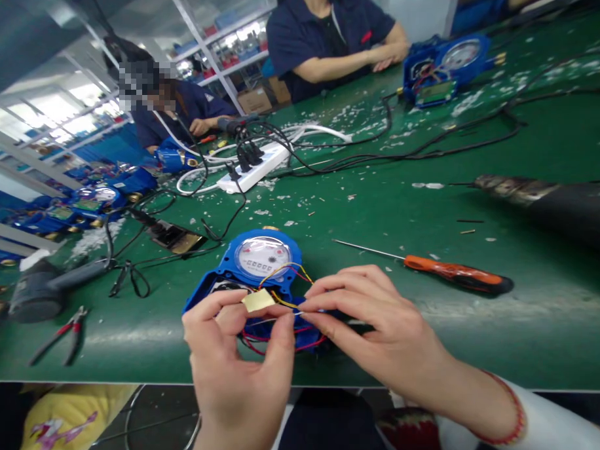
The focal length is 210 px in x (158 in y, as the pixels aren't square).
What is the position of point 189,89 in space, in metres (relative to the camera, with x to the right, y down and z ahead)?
(-0.505, -0.825, 0.924)

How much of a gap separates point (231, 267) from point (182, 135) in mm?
1173

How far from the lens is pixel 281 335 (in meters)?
0.15

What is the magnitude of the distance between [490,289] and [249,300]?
0.721ft

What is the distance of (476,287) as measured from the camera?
221mm

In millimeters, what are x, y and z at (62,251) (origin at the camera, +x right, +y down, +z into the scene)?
(-817, 120, 604)

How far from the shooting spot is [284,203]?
42.6 cm

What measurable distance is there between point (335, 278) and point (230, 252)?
111 millimetres

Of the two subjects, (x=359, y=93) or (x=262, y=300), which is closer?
(x=262, y=300)

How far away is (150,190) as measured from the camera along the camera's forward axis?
72.8 cm

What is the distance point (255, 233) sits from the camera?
0.756 feet

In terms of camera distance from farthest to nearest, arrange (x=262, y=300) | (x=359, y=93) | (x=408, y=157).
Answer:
(x=359, y=93)
(x=408, y=157)
(x=262, y=300)

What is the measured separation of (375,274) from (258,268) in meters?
0.12

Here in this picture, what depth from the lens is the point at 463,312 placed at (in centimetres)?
21.8

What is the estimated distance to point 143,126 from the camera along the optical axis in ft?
3.14

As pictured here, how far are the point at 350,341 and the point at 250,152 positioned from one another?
53.4cm

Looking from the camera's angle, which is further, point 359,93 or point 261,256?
point 359,93

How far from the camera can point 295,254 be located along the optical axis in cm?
23.3

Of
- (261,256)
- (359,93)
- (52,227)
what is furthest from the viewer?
(359,93)

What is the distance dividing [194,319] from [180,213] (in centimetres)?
49.8

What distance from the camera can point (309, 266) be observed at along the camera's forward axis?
0.973 ft

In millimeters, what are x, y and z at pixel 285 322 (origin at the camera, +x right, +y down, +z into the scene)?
(-12, 98, 153)

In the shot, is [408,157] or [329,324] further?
[408,157]
